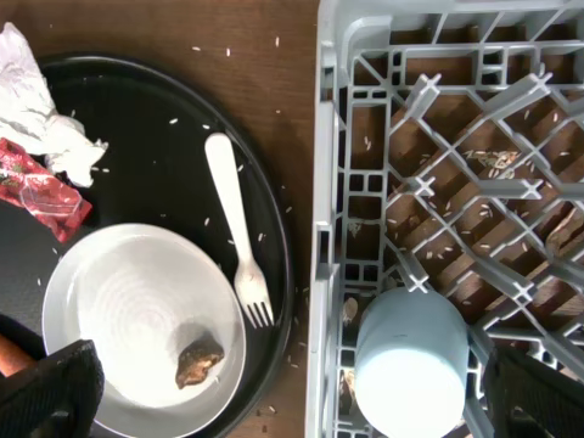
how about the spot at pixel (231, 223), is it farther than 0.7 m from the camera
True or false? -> false
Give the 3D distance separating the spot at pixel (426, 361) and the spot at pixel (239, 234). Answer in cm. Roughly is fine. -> approx. 17 cm
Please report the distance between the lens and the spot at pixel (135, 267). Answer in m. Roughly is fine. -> approx. 0.34 m
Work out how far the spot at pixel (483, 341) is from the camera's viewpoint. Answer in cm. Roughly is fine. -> approx. 27 cm
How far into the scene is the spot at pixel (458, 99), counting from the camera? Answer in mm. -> approx. 284 mm
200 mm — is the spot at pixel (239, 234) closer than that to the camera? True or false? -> false
